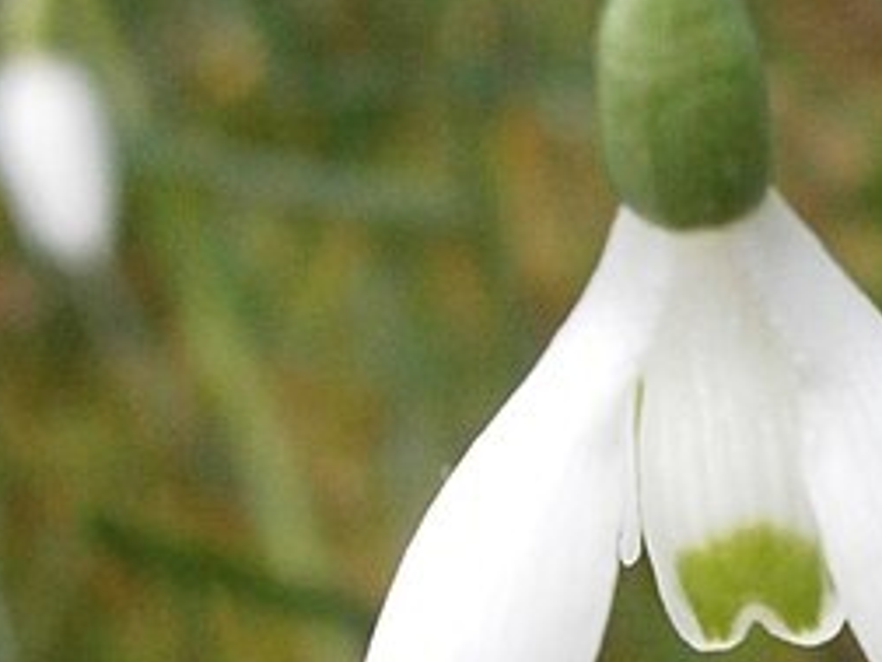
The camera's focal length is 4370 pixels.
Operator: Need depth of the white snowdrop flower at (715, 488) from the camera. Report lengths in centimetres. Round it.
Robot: 12 cm
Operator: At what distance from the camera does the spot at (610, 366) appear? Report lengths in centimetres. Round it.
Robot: 12 cm
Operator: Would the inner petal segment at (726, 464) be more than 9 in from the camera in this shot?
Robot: nope
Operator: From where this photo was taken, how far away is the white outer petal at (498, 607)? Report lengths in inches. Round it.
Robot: 5 in
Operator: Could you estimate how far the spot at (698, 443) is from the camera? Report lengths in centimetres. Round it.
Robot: 12 cm
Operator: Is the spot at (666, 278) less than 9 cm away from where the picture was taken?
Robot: nope
